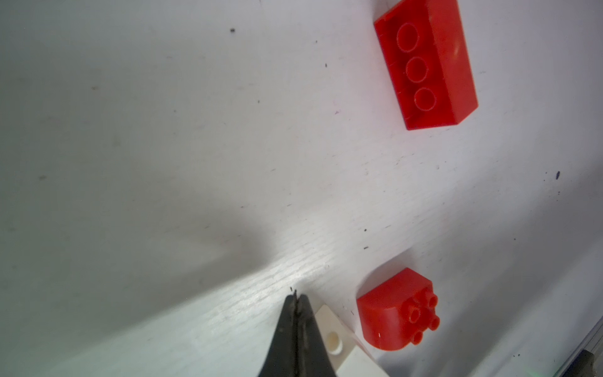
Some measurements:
### Checking: how far is the short red brick at <398, 310> from my camera right now?
The depth is 0.131 m.

### Checking: how far is the long red brick at <427, 62> from my camera right now?
The depth is 0.111 m.

### Checking: how far is point <269, 36> from my camera right now?
The depth is 0.099 m.

### Checking: how far is point <162, 258> from my camera right now?
The depth is 0.095 m.

### Checking: how far is point <472, 101> from my camera right now?
The depth is 0.115 m.

### Checking: how far is point <211, 362> from my camera right now?
The depth is 0.110 m.

### Distance of point <529, 122> from the lens?
The depth is 0.193 m.

